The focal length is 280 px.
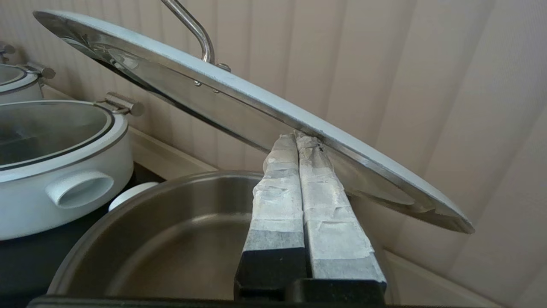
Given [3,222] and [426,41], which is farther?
[3,222]

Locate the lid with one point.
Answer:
(239, 92)

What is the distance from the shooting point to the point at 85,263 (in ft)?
0.895

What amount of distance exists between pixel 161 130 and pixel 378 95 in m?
0.518

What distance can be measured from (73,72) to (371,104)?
89.4 centimetres

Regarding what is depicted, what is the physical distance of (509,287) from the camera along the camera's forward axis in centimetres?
33.9

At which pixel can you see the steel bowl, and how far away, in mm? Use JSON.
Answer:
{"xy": [171, 239], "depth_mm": 385}

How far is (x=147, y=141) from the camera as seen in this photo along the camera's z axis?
0.686 meters

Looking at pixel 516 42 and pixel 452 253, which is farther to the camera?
pixel 452 253

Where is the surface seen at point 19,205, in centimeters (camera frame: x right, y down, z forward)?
(-35.8, 7.1, 38.2)

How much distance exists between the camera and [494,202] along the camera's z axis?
320 millimetres

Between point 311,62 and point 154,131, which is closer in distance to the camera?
point 311,62

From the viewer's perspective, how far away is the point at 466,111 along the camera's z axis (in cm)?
30.7

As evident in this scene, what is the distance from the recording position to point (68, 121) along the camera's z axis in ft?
1.892

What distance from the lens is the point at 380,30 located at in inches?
12.99

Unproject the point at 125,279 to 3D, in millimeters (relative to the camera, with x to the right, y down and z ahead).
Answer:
(-180, 151, 329)

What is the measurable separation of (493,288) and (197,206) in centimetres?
41.1

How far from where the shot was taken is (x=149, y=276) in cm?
34.5
